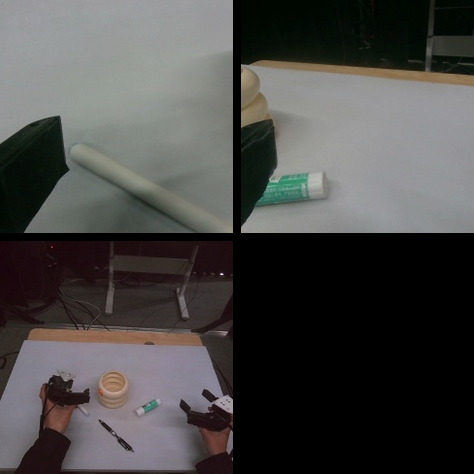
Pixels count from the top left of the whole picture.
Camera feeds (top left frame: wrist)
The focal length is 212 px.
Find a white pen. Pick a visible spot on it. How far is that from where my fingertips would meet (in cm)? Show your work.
Where the fingertips would meet: at (165, 130), depth ~ 11.4 cm
White pen: at (151, 190), depth ~ 13.8 cm
Forward = object depth - fingertip depth = 13.8 - 11.4 = 2.4 cm
Right of the fingertips ~ -0.7 cm
Down from the fingertips ~ 4.1 cm
Distance = sqrt(forward**2 + right**2 + down**2) = sqrt(2.4**2 + (-0.7)**2 + 4.1**2) = 4.8 cm
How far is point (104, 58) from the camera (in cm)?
19.4
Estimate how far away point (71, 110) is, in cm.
16.9
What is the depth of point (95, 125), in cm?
16.2
